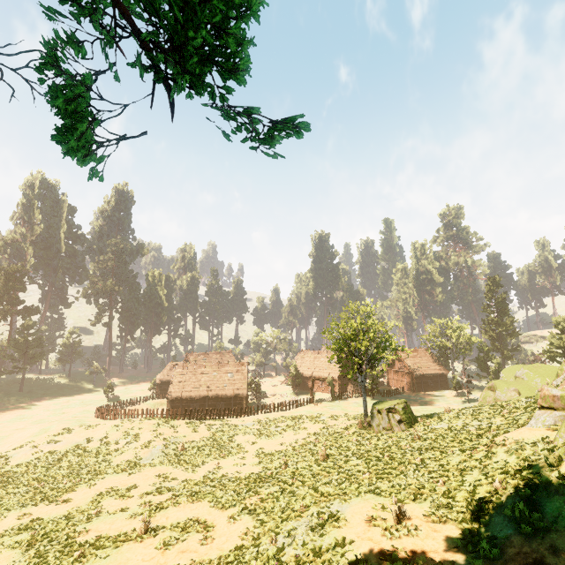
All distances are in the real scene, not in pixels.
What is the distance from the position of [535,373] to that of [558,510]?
27108 mm

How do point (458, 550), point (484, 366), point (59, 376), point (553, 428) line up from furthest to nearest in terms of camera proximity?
point (59, 376)
point (484, 366)
point (553, 428)
point (458, 550)

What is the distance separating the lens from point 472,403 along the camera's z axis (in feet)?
128

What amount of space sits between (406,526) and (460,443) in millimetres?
9237

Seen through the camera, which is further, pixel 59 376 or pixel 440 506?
pixel 59 376

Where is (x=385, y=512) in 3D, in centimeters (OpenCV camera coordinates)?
(400, 895, 1099)

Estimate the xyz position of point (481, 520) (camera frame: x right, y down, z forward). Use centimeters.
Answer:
(627, 749, 890)

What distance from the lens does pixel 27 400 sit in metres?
52.2

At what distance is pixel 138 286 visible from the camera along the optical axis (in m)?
79.8

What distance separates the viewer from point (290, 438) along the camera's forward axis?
27.7 m

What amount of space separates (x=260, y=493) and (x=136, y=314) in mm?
73856

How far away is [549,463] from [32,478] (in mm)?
30742

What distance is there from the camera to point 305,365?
60.8 m

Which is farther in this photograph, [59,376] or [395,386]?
[59,376]

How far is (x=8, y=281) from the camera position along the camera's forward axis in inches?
2277

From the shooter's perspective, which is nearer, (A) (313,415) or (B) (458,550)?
(B) (458,550)

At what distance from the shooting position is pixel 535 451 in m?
9.86

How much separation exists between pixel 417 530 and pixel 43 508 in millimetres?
20638

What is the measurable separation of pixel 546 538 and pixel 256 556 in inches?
363

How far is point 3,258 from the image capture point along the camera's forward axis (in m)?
78.1

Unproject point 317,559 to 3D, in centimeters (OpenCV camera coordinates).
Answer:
(115, 913, 932)

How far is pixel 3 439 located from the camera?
31094 mm

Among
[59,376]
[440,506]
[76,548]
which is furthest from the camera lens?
[59,376]
